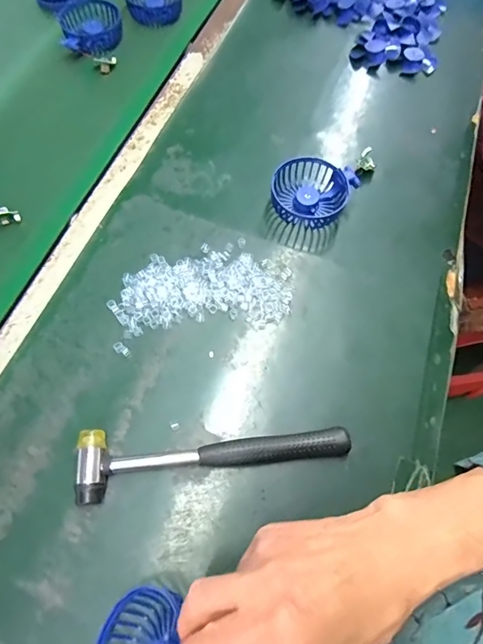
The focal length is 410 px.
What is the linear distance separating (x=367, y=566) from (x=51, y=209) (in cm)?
47.7

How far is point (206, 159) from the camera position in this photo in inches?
20.56

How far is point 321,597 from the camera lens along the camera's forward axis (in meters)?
0.210

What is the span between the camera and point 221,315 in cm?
42.8

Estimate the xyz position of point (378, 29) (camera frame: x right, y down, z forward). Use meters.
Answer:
(0.211, -0.451, 0.635)

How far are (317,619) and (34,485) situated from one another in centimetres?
26.5

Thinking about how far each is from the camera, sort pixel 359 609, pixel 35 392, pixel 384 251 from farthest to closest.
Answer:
pixel 384 251 → pixel 35 392 → pixel 359 609

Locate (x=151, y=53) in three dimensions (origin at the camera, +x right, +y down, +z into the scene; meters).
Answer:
(-0.134, -0.401, 0.613)

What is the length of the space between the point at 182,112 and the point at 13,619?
22.60 inches

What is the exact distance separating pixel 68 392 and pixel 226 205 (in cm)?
27.3

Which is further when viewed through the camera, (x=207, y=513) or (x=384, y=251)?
(x=384, y=251)

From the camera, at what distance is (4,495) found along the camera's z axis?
347 millimetres

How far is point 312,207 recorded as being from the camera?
483 mm

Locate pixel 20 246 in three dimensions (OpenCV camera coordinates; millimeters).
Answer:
(-252, -86, 467)

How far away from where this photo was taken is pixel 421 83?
608mm

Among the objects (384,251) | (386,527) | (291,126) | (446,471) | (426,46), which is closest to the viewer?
(386,527)

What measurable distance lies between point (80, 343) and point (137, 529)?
183mm

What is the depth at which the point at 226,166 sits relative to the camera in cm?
52.2

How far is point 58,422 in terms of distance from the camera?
37.4 cm

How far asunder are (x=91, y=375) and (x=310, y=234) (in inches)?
11.31

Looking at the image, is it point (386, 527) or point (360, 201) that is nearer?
point (386, 527)

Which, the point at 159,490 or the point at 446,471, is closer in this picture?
the point at 159,490

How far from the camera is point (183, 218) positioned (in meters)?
0.478
